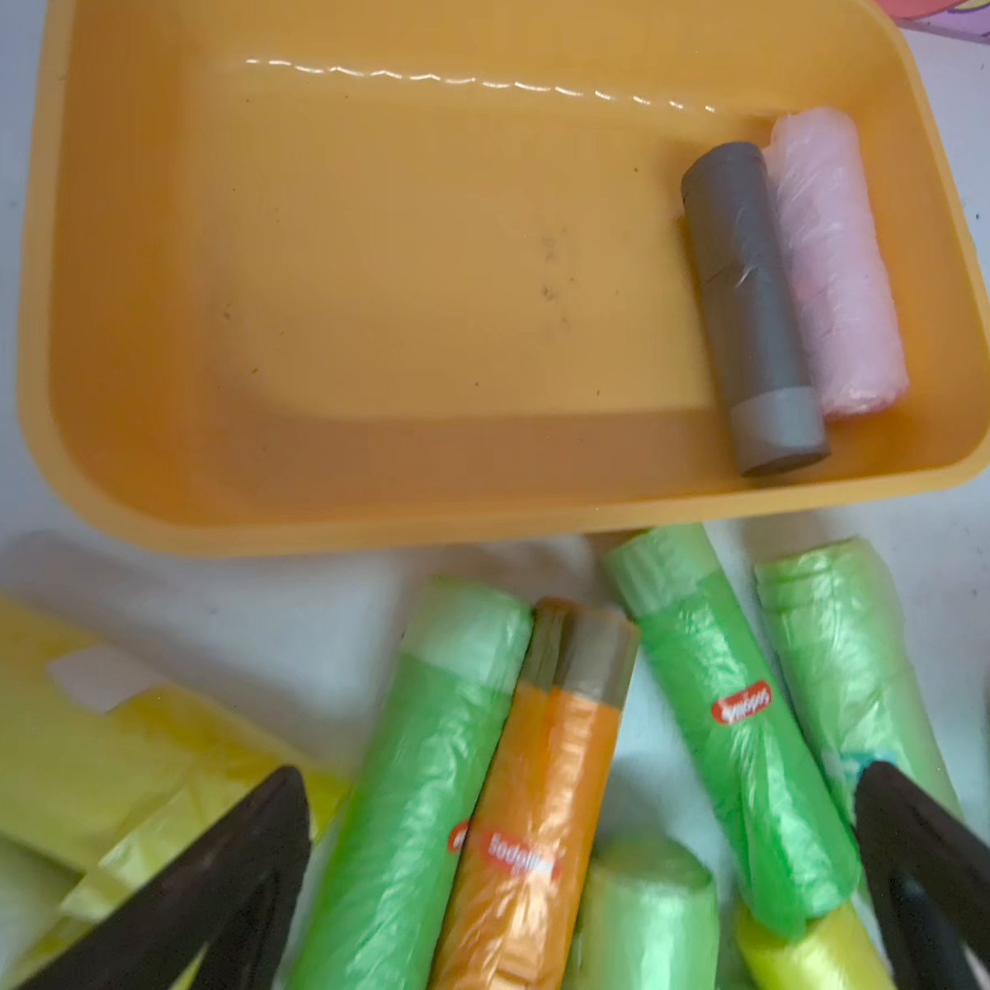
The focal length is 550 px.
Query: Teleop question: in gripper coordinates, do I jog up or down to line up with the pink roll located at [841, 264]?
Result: You'd move up.
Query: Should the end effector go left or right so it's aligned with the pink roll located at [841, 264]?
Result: That's right.
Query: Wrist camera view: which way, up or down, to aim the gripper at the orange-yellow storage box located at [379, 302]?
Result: Up in the wrist-cam view.
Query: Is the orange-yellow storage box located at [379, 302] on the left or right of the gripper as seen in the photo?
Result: Left for the orange-yellow storage box located at [379, 302].
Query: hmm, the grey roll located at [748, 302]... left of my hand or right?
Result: Right for the grey roll located at [748, 302].
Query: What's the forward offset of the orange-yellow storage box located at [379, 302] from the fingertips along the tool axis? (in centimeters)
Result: Around 19.8 cm to go.
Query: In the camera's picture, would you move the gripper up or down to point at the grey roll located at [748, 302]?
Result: The gripper should go up.
